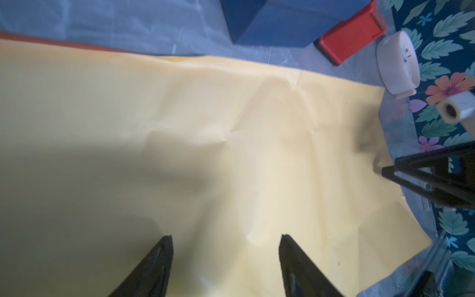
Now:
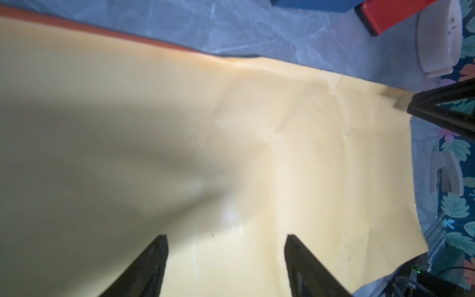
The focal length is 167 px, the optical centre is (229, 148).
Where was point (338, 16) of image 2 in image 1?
[299, 51]
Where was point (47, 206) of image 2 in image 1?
out of view
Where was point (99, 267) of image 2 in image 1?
out of view
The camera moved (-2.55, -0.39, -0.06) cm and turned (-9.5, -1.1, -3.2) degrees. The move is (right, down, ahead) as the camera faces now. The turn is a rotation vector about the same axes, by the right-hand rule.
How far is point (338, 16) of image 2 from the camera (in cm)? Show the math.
Match in image 1: (299, 51)
Lens distortion: small, but non-square pixels can throw off triangulation
Depth ≈ 20.1 cm
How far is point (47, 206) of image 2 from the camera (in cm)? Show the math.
Match in image 1: out of view, so can't triangulate
Depth ≈ 8.5 cm
